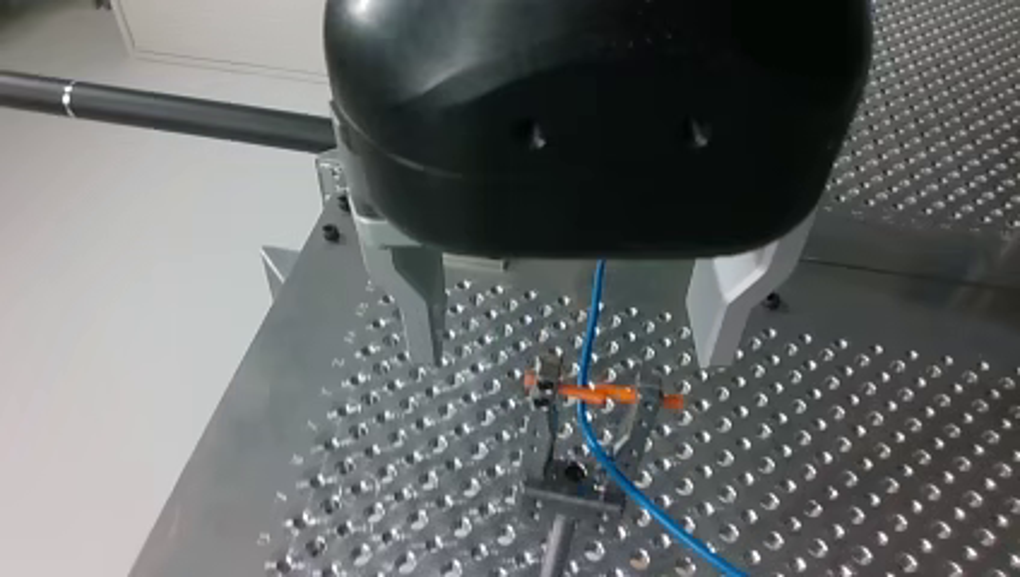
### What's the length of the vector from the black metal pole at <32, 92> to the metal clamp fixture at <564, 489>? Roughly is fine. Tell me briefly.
That's roughly 61 centimeters.

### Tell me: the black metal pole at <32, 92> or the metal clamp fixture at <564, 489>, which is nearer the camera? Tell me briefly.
The metal clamp fixture sits closer.

